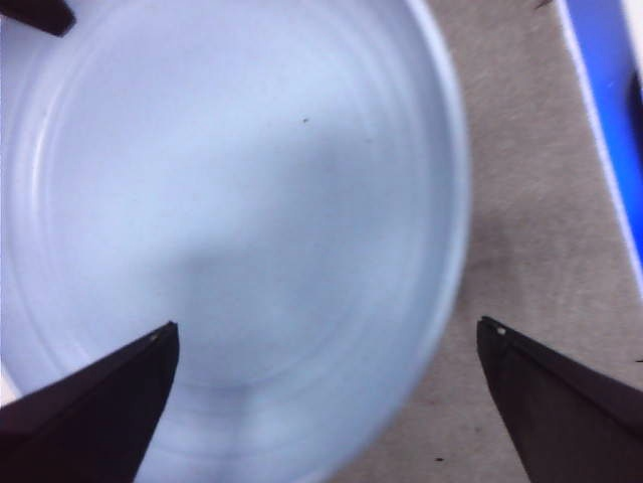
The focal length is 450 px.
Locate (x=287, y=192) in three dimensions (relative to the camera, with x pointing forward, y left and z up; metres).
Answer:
(0.184, 0.017, 0.020)

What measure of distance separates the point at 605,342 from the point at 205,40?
0.898ft

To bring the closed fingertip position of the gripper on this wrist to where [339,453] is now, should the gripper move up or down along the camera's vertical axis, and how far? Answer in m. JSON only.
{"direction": "down", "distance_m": 0.062}

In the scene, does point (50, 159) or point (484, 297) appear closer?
point (50, 159)

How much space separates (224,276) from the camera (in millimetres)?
190

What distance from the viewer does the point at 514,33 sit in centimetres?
28.6

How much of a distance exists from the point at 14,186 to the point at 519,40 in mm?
288

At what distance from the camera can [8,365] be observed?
197 millimetres

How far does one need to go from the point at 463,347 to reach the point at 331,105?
0.701ft

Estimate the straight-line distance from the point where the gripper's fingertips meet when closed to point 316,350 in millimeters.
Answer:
63

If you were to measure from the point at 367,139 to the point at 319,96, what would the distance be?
0.086 ft

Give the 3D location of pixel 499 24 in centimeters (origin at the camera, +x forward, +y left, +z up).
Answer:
(29.0, -10.8, 13.7)

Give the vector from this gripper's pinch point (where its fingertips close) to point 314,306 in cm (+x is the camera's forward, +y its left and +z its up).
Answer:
(5.7, 0.6, 0.0)

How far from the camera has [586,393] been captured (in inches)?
3.46

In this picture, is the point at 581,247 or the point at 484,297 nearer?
the point at 581,247

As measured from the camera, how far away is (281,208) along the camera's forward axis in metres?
0.184

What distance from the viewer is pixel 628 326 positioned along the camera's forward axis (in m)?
0.268

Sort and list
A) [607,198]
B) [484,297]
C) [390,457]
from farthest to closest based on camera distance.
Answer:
[390,457]
[484,297]
[607,198]

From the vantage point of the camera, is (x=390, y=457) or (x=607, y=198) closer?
(x=607, y=198)

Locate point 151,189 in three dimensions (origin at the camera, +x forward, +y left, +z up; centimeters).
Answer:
(19.5, 7.6, 2.2)

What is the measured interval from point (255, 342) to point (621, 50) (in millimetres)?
257

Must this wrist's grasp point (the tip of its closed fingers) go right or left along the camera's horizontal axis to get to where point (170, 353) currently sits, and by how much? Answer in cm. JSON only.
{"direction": "left", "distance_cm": 4.3}

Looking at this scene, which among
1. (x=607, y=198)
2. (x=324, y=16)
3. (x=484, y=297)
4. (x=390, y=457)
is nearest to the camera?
(x=324, y=16)

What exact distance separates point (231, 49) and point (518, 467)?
1.028ft

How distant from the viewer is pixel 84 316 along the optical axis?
8.12 inches

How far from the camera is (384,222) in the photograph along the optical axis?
194mm

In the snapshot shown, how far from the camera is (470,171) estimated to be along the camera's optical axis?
310mm
